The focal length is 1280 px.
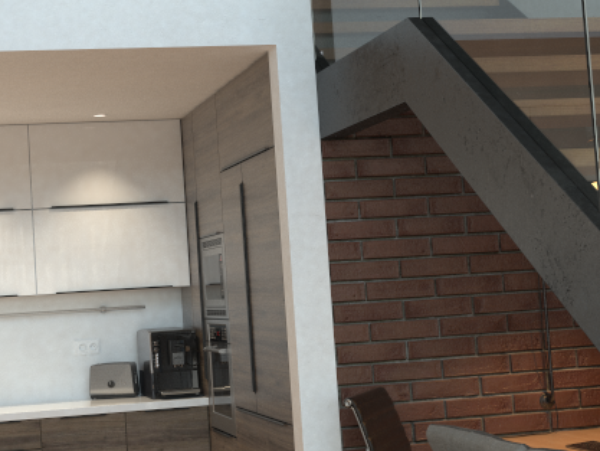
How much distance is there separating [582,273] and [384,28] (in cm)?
162

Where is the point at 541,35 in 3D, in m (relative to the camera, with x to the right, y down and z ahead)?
(0.64, -0.50, 3.45)

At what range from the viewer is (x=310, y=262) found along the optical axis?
5.18 m

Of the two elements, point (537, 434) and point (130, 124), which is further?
point (130, 124)

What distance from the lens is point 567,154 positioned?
132 inches

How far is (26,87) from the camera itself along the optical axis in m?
5.76

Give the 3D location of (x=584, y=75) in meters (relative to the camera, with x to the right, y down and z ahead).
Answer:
(0.70, -0.37, 3.24)

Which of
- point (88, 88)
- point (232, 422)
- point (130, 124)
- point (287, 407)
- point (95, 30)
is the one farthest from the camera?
point (130, 124)

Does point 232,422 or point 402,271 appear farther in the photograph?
point 232,422

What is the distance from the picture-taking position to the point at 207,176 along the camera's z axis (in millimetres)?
6583

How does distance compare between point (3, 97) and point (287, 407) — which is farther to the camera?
point (3, 97)

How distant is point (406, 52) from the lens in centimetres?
426

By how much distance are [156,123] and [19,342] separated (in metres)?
1.47

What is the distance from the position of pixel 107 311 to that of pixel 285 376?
2266 mm

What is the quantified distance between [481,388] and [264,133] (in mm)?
1391

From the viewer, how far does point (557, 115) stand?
3.39 m

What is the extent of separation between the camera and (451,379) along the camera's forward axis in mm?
5315

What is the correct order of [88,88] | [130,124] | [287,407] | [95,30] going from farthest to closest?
[130,124] → [88,88] → [287,407] → [95,30]

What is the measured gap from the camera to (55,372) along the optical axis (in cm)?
722

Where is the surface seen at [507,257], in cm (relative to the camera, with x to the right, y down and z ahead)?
(86, 13, 542)

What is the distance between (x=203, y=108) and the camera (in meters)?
6.60

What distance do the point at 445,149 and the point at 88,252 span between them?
3437mm

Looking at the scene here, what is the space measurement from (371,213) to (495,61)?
1626 mm
